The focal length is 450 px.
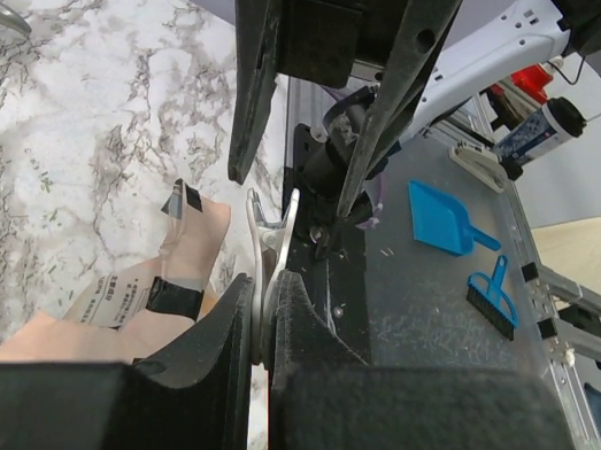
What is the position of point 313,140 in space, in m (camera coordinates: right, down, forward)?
(0.018, -0.121, 0.647)

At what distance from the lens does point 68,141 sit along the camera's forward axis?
43.2cm

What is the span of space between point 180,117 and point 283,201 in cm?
16.0

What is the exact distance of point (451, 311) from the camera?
64.5cm

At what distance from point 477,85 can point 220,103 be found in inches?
12.31

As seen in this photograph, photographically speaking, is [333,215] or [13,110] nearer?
[13,110]

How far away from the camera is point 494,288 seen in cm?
73.2

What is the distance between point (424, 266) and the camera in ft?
2.170

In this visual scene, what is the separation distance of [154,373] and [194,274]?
0.186 m

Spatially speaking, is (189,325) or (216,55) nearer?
(189,325)

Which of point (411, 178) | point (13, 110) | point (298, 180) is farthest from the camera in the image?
point (411, 178)

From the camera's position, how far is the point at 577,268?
55.54 inches

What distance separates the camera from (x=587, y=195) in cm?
180.8

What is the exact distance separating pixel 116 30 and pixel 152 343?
466mm

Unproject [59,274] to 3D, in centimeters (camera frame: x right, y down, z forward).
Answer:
(-20.1, 4.1, 36.6)

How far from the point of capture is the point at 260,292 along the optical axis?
0.125m

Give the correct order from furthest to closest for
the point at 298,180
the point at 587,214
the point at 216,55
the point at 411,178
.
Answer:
the point at 587,214 > the point at 411,178 > the point at 216,55 > the point at 298,180

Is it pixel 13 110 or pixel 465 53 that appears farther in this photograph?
pixel 465 53

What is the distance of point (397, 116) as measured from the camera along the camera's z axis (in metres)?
0.227

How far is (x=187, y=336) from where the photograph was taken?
9.0 centimetres

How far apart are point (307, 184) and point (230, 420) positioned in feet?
1.746

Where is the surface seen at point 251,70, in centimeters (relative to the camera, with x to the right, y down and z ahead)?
(-2.1, -6.7, 19.4)

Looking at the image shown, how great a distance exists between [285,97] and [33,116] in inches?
14.18
